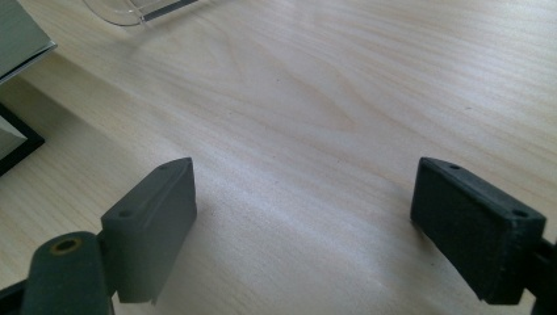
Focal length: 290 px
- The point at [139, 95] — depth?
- It's about 5.2 inches away.
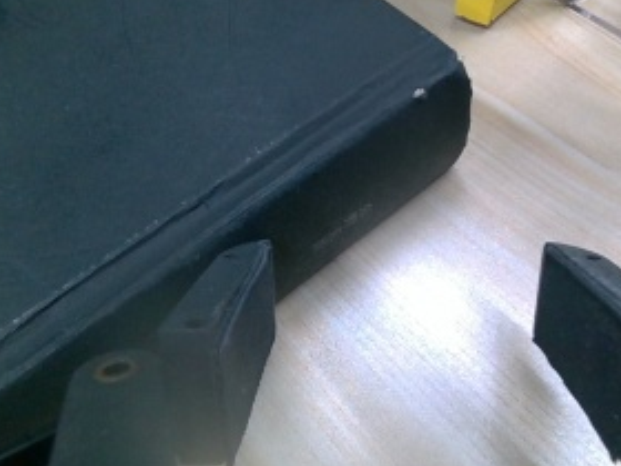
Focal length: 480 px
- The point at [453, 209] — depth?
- It's about 5.3 inches away.
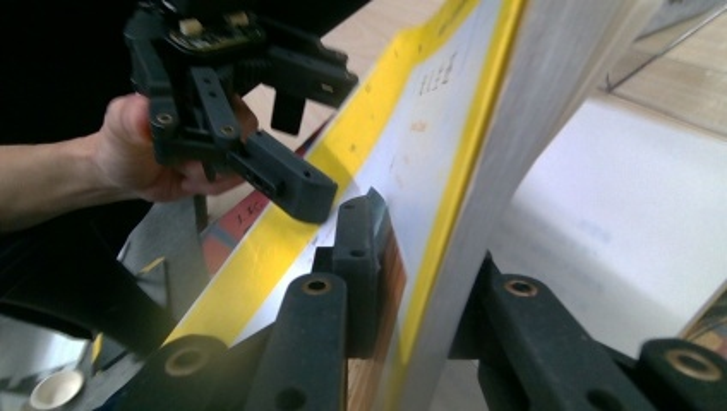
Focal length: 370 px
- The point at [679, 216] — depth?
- It's about 7.1 inches away.
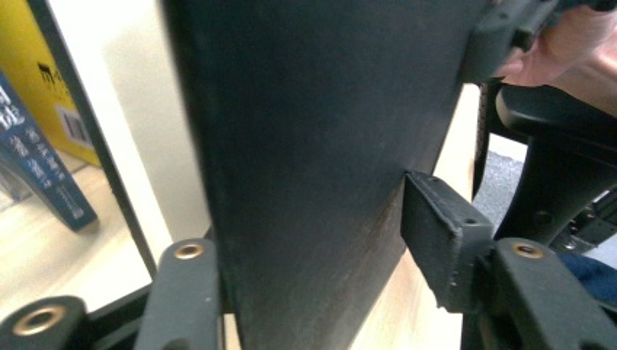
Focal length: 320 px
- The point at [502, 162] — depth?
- It's about 59.1 inches away.
